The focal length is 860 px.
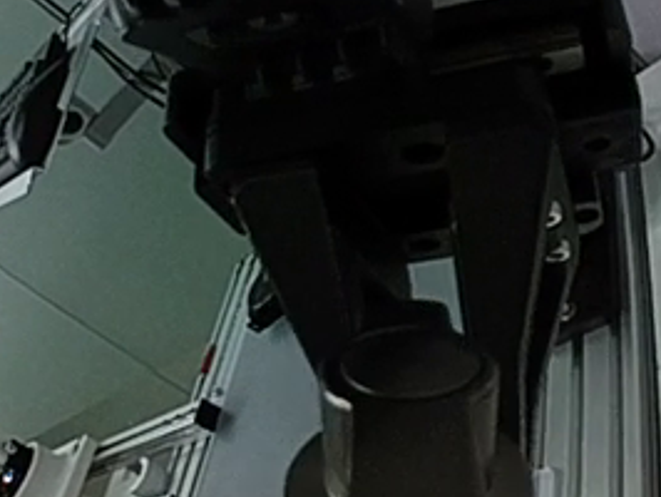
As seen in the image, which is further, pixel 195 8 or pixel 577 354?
pixel 577 354

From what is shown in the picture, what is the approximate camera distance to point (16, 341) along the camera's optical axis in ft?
6.692

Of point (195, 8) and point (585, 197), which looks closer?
point (195, 8)

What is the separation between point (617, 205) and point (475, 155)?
480mm

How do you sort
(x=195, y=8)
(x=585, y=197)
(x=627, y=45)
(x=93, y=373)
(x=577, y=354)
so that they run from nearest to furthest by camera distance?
(x=195, y=8), (x=627, y=45), (x=585, y=197), (x=577, y=354), (x=93, y=373)

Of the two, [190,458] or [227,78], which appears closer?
[227,78]

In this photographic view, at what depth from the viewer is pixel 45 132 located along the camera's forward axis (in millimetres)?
670

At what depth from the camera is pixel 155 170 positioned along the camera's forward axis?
1483 millimetres

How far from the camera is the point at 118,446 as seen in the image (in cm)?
102.1

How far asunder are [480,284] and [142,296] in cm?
168.4

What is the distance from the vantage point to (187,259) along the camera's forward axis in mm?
1662

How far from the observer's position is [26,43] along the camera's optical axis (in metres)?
1.348

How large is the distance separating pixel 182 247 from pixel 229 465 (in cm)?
85.9

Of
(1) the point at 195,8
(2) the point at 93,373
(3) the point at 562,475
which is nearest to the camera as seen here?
(1) the point at 195,8

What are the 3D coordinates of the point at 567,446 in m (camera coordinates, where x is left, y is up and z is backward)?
(-0.145, -0.124, -0.508)

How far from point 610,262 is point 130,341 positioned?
1518mm

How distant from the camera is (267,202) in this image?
171 millimetres

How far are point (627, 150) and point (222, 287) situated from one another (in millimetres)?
1556

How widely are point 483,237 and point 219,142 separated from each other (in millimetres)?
59

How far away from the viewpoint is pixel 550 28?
0.162 metres

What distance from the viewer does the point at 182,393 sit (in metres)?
2.025

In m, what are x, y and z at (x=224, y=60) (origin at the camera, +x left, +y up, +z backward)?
(0.016, 0.029, -0.129)

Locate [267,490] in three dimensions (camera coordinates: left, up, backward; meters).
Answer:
(0.057, -0.217, -0.748)
